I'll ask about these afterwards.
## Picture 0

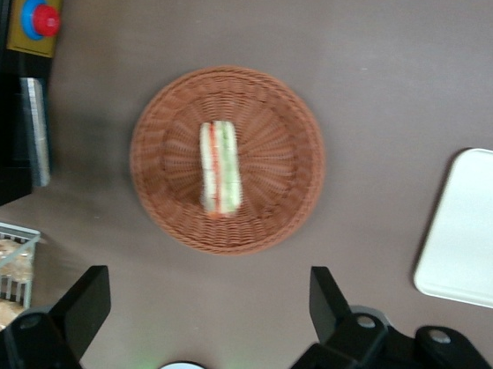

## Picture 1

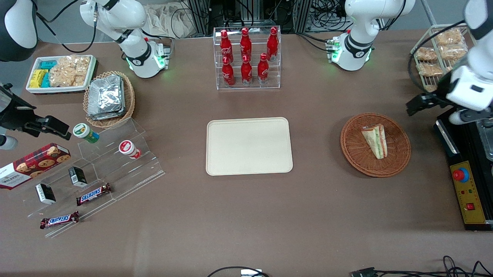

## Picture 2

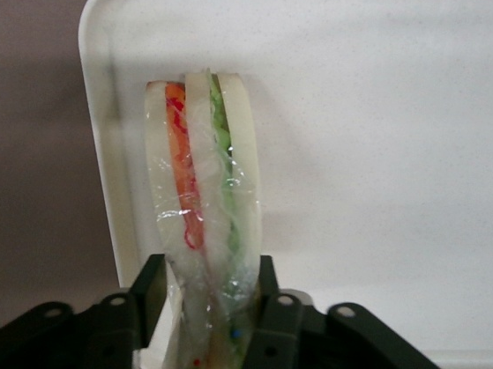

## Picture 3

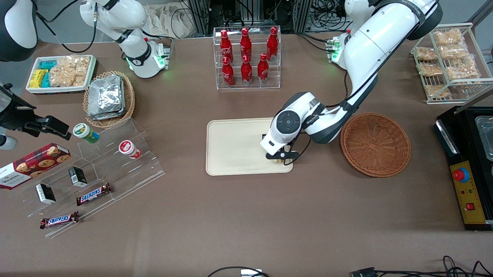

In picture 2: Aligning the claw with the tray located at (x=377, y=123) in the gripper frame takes 0.088 metres right and 0.069 metres up.
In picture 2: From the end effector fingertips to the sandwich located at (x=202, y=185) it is 0.052 metres.
